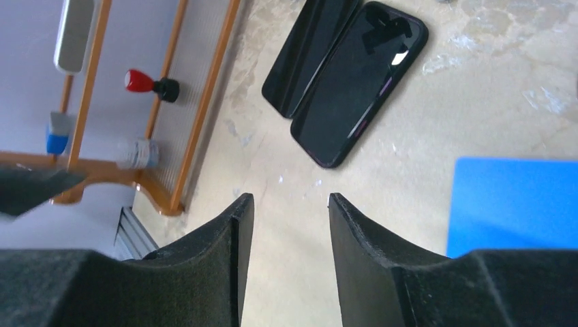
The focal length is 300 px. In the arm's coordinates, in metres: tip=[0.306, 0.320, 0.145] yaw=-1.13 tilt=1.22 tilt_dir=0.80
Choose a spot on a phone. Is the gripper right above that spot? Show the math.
Phone: at (379, 44)
Spot straight below the gripper: (403, 206)
Offset right in the image ≈ -0.004 m
Offset up in the image ≈ 0.140 m
Image right, in the arm's axes = (cos(yaw), sin(yaw)) = (cos(-1.13), sin(-1.13)) = (0.427, -0.904)
Image up, in the arm's axes = (-sin(yaw), cos(yaw)) = (0.904, 0.427)
Move = offset right × image right + offset up × image up = -0.004 × (0.427, -0.904) + 0.140 × (0.904, 0.427) = (0.125, 0.063) m
New position = tip + move = (0.306, 0.320) + (0.125, 0.063) = (0.431, 0.383) m
Distance to move = √(0.125² + 0.063²) = 0.140 m
Lined up (within 0.02 m)? 0.140 ≥ 0.02, so no
